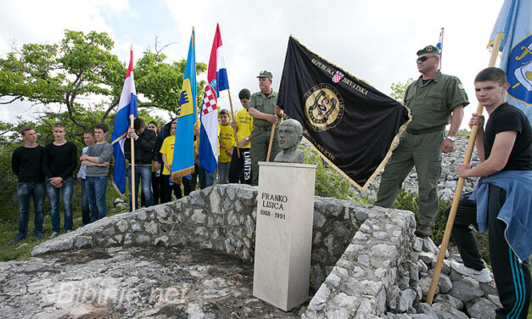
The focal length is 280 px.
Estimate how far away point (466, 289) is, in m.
3.06
